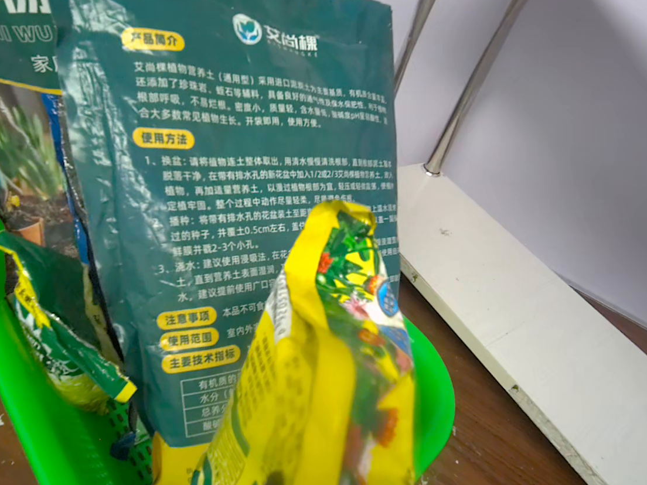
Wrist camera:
Prompt: Find the depth of point <180, 381>. Measure in m. Tell me briefly.
Response: The depth of point <180, 381> is 0.200 m.

Prompt: does point <234, 120> sit closer to the lens than point <546, 402> does
Write 1 for yes and 0 for no.
Response: 1

Prompt: Along the viewing direction, how far away is point <364, 68> in m? Tell me briefly.
Response: From where the picture was taken, point <364, 68> is about 0.225 m away.

Prompt: dist point <363, 123> to point <180, 381> in m? Tell me briefly.
Response: The actual distance between point <363, 123> and point <180, 381> is close to 0.165 m.

Prompt: Along the viewing direction, how far away is point <363, 123> in m? Tell me briefly.
Response: In camera coordinates, point <363, 123> has a depth of 0.227 m.

Prompt: Estimate the distance that separates point <234, 120> and point <21, 66>. Measure in m. Tell me briefly.
Response: The real-world distance between point <234, 120> and point <21, 66> is approximately 0.135 m.

